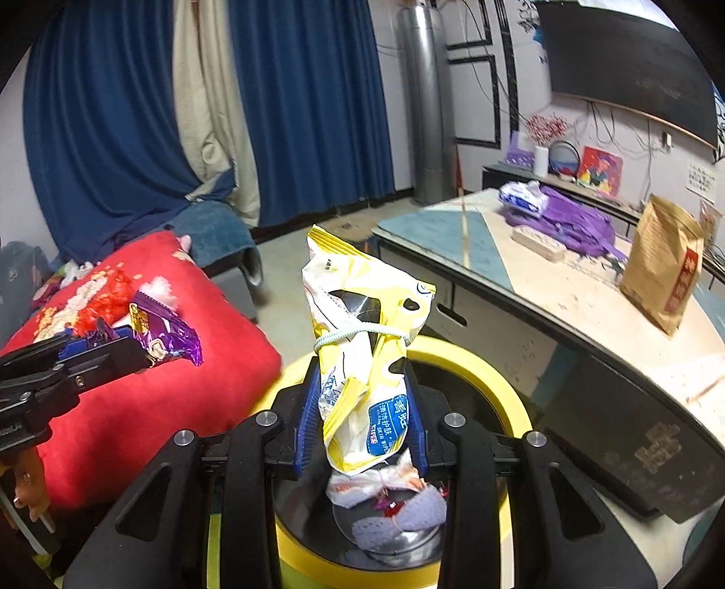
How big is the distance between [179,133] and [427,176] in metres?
1.856

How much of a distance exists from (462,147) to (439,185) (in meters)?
0.434

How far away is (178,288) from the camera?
0.341 meters

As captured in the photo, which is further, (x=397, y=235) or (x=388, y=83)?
(x=388, y=83)

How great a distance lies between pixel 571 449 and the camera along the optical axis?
0.452 m

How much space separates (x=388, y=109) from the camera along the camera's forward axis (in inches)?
74.77

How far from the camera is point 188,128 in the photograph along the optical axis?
1.185 m

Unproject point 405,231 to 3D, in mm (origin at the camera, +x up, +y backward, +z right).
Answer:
(190, -775, 130)

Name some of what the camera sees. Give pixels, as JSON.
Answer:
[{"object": "pale elastic band", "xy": [344, 332]}]

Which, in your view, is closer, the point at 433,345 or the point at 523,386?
the point at 433,345

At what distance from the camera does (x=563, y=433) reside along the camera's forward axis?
1.540 feet

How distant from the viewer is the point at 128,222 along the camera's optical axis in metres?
1.183

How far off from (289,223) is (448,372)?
6.430 ft

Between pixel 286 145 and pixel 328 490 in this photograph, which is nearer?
pixel 328 490

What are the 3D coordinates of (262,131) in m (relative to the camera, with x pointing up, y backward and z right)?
(1.100, -1.514, -0.647)

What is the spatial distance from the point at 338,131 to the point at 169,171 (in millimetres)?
1223

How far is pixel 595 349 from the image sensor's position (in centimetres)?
35.1

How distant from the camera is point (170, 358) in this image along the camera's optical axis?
4.41 inches
